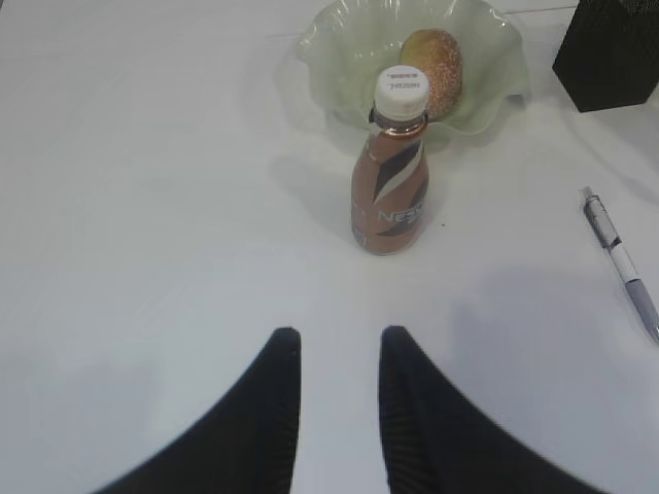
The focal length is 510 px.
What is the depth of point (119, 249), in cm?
43.8
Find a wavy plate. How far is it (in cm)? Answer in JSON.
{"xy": [350, 42], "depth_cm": 54.2}
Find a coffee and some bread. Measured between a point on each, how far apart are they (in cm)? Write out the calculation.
Coffee: at (391, 185), depth ≈ 35.1 cm
Bread: at (432, 57), depth ≈ 46.9 cm
Difference in the image plane ≈ 13.9 cm
Depth difference = 46.9 − 35.1 = 11.8 cm
Distance = √(difference in the image plane² + depth difference²) = √(13.9² + 11.8²) = 18.2 cm
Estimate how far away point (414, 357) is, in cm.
10.1
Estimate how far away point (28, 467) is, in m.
0.346
